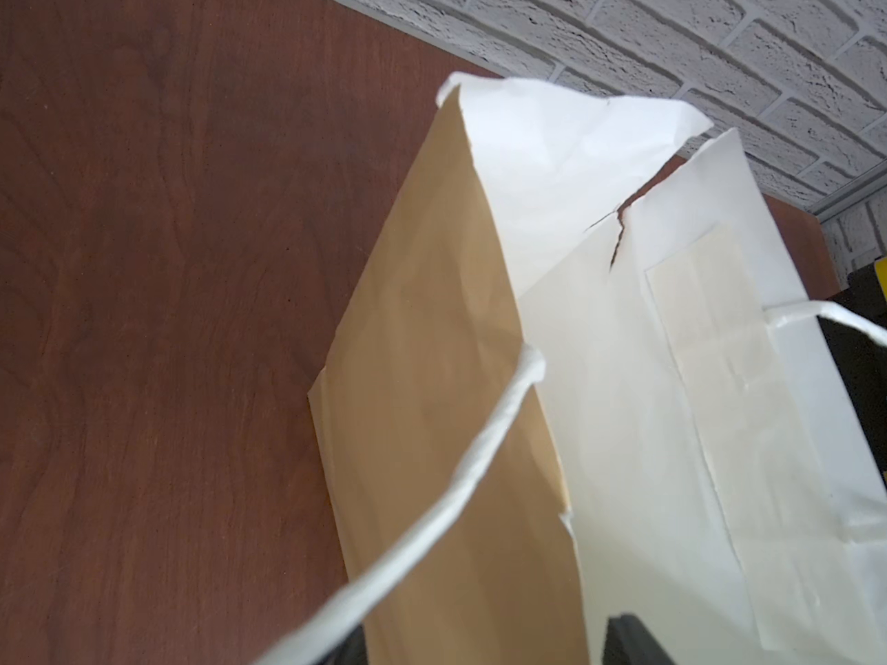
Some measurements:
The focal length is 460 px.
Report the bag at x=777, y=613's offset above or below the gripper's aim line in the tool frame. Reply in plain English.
Go 77 mm down.
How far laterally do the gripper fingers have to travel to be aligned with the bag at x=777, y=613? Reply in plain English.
I'd say 114 mm right.
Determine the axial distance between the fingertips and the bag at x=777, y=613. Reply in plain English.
60 mm ahead.
